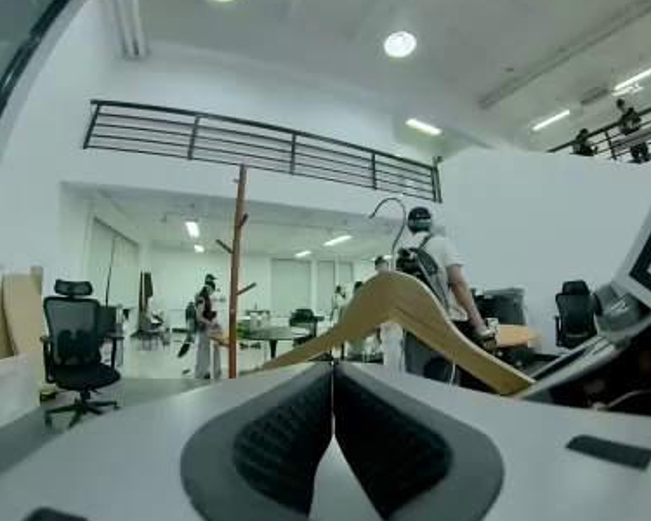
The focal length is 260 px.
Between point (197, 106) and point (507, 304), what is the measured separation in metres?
5.668

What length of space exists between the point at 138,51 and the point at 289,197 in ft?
12.619

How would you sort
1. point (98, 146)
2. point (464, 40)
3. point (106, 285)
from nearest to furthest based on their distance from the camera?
point (98, 146) → point (464, 40) → point (106, 285)

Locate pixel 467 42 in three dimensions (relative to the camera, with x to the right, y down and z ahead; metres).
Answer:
(2.888, -4.363, 3.843)

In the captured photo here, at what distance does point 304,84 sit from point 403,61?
86.61 inches

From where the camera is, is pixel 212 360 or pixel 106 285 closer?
pixel 212 360

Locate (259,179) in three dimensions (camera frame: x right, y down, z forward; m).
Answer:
(-1.002, -1.208, 3.766)

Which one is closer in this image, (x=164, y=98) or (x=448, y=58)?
(x=164, y=98)

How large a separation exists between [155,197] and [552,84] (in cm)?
885.6

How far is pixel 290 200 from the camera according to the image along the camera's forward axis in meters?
3.944

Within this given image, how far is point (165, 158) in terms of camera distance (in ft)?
10.647

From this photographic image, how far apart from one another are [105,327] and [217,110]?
4.275 meters

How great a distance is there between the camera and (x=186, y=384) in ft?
11.139

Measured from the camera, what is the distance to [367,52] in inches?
174.68

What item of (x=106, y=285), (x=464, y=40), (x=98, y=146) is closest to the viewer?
(x=98, y=146)

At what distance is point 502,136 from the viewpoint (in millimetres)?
6246

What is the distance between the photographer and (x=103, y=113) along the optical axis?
2889 mm

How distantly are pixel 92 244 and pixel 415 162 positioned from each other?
22.105ft

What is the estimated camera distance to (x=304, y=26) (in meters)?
3.826

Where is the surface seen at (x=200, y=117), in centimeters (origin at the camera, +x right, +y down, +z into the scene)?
(-200.7, -224.0, 357.8)

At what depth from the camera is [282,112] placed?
430.9 cm

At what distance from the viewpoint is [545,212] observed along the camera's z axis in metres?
3.285
